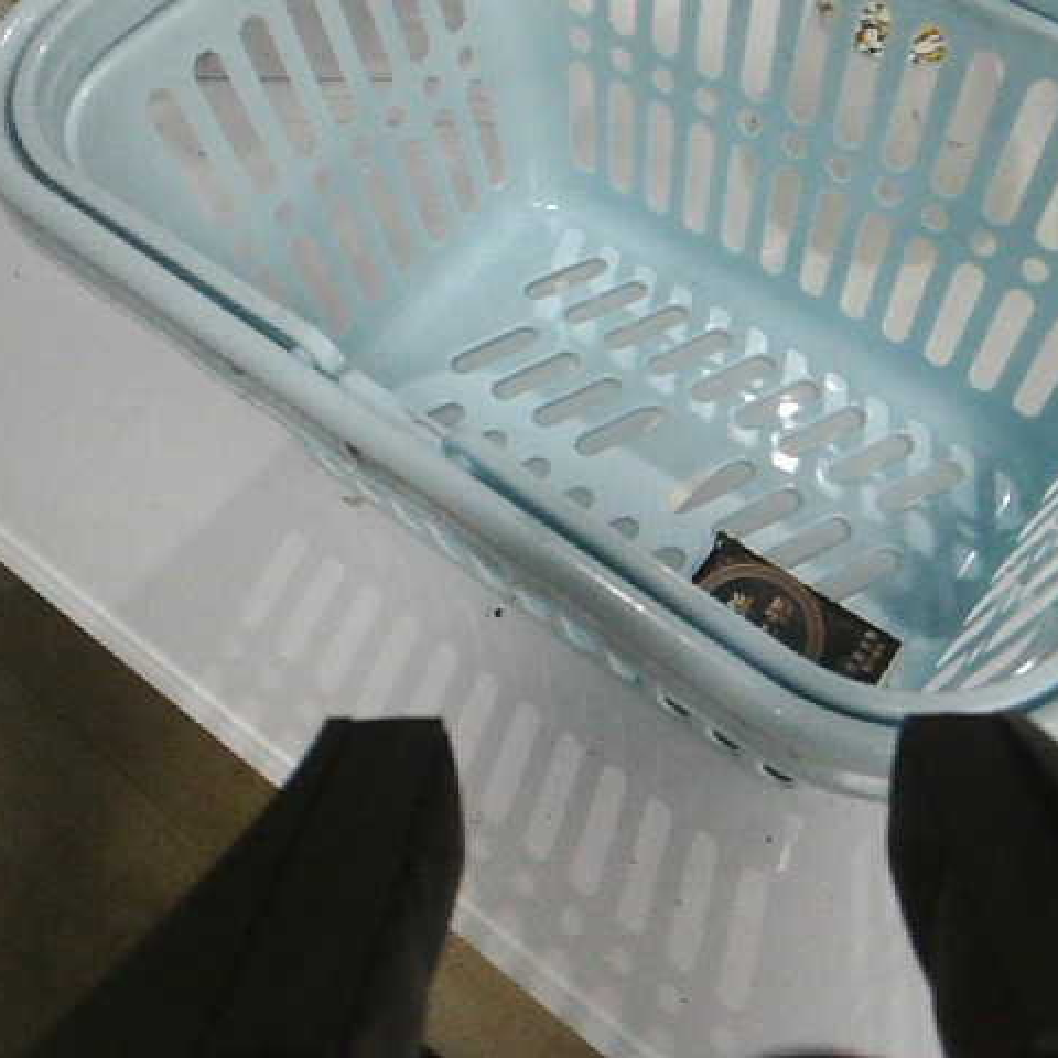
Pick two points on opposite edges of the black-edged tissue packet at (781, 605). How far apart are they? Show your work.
Physical span ≈ 7.1 cm
Opposite edges: (706, 559), (886, 669)
Apparent span = sqrt((886 - 706)^2 + (669 - 559)^2) = 211 px
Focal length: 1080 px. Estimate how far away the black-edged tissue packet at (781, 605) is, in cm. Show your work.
Depth = focal length * physical span / apparent span = 1080 * 7.1 / 211 = 36.3 cm
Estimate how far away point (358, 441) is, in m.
0.227
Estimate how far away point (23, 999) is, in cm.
109.5
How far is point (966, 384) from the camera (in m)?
0.421
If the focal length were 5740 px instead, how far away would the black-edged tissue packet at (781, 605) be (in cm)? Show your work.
Depth = focal length * physical span / apparent span = 5740 * 7.1 / 211 = 193.1 cm
